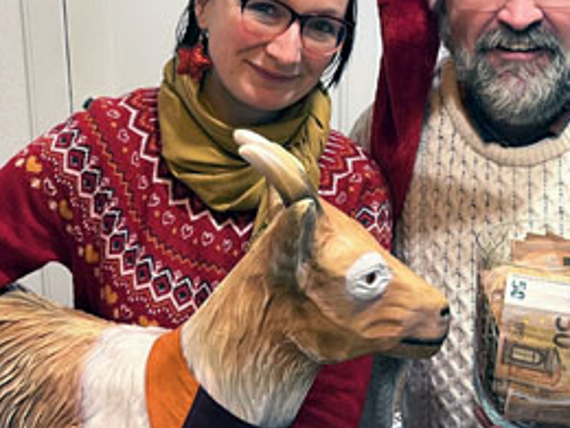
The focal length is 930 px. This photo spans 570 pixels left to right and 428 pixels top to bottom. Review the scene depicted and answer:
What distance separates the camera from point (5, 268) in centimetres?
94

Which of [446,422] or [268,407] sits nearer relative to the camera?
[268,407]

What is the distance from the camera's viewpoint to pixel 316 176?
96 centimetres

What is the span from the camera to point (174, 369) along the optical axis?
82cm

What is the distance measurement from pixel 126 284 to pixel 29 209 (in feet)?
0.40

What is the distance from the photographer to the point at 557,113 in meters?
1.09

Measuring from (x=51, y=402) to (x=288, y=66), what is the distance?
37 centimetres

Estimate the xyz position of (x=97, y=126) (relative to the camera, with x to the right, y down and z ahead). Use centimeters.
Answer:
(-19, -9, 96)

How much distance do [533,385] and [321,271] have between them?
261 mm

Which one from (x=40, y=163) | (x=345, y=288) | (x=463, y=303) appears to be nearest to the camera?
(x=345, y=288)

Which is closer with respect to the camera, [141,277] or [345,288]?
[345,288]

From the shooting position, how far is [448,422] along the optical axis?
1.17 meters

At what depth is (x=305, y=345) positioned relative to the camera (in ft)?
2.59

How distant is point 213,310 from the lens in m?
0.81

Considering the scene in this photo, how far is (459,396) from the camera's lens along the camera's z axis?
1137 mm

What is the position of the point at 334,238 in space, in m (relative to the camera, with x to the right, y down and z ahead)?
(0.04, 0.02, 0.76)

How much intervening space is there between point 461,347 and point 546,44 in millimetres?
367

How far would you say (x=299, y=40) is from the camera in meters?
0.89

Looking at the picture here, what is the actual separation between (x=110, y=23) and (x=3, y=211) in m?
1.84

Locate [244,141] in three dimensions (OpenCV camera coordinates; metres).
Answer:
(-0.03, -0.06, 0.76)

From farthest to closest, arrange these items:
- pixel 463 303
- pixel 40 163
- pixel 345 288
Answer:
pixel 463 303
pixel 40 163
pixel 345 288

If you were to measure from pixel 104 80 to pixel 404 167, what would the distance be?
1.76 metres

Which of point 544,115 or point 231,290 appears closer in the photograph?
point 231,290
